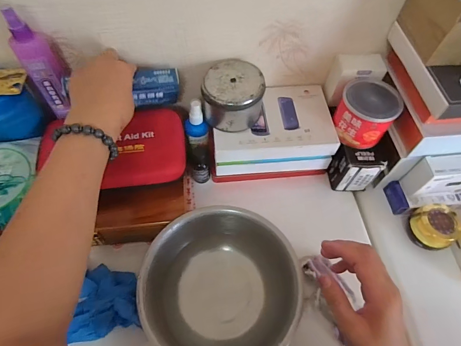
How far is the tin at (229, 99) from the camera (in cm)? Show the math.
Edge pixels: (233, 58), (233, 132)
Physical size ≈ 11.4 cm
Size in pixels = 132 - 58 = 74 px
Focal length ≈ 310 px
Distance = focal length · physical size / size in pixels = 310 · 11.4 / 74 = 47.8 cm
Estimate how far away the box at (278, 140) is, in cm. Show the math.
Edge pixels: (212, 131), (336, 132)
Physical size ≈ 20.8 cm
Size in pixels = √((336 - 212)² + (132 - 131)²) = 124 px
Distance = focal length · physical size / size in pixels = 310 · 20.8 / 124 = 52.0 cm
